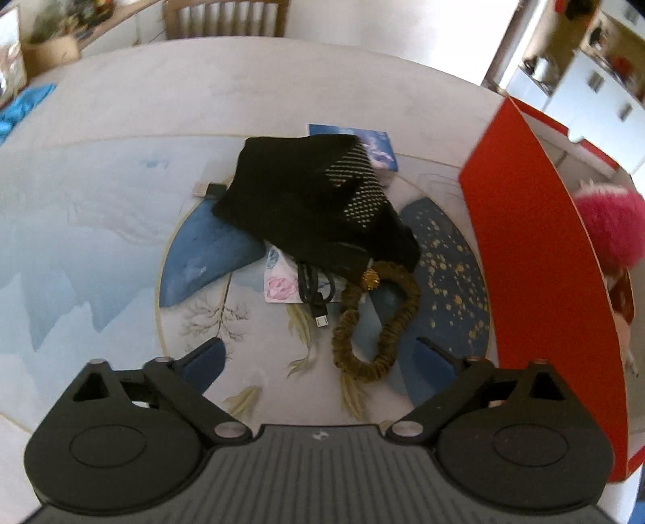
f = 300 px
(1) How broad is the brown scrunchie?
A. 4 cm B. 2 cm C. 1 cm D. 7 cm
Solution: A
